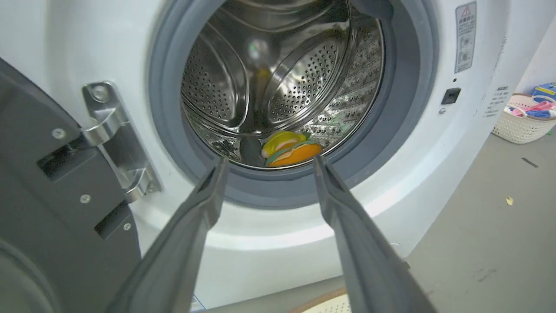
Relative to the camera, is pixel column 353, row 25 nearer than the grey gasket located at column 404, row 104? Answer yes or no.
no
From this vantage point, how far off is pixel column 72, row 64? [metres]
0.17 m
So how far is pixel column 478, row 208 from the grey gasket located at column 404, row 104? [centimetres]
70 cm
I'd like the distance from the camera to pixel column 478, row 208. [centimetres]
69 cm
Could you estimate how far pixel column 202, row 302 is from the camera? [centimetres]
45 cm
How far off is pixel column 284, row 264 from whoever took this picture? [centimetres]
42 cm
